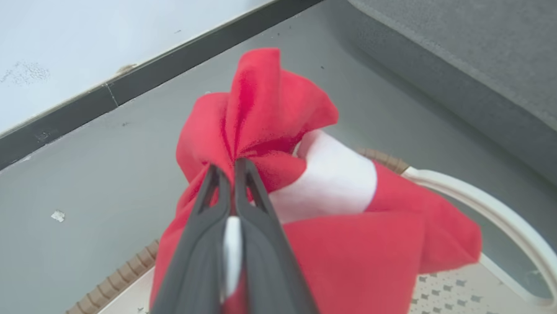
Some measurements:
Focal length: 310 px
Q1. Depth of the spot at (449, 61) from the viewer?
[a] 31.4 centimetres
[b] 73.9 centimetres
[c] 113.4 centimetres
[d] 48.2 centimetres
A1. a

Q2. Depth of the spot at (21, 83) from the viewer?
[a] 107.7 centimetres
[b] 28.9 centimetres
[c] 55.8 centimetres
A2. b

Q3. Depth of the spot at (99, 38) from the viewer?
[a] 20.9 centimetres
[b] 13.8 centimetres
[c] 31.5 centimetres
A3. c

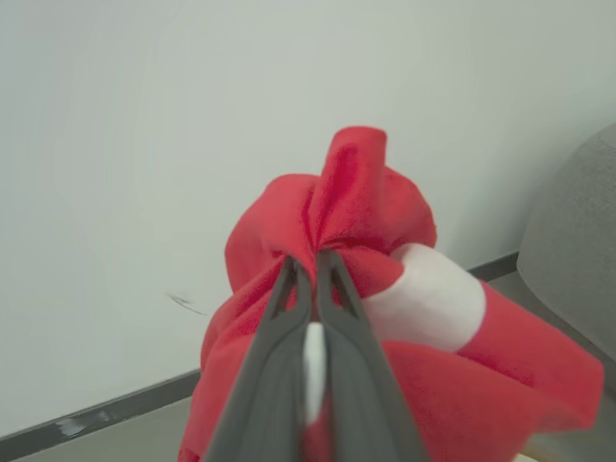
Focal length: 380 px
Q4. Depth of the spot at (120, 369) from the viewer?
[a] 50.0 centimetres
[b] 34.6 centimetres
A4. a

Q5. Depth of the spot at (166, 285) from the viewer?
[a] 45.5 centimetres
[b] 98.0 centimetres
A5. a

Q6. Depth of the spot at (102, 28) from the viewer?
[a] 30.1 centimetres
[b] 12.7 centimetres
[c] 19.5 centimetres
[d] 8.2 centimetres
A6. a

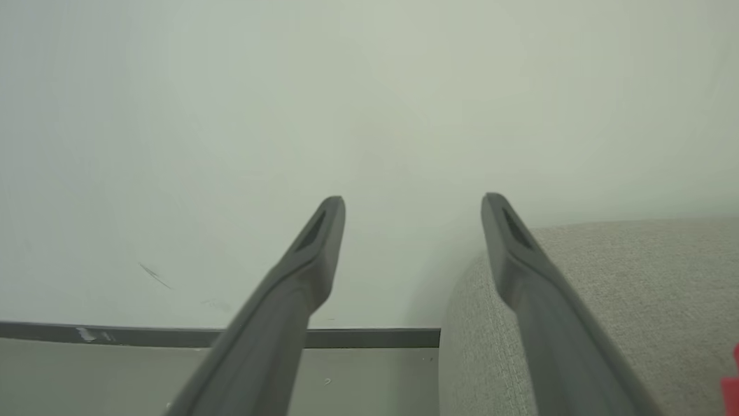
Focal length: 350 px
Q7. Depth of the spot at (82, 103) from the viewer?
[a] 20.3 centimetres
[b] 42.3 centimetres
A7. b

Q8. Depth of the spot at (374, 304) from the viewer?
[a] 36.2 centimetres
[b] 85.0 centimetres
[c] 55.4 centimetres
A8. c

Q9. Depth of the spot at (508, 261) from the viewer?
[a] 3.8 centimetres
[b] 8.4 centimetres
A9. b

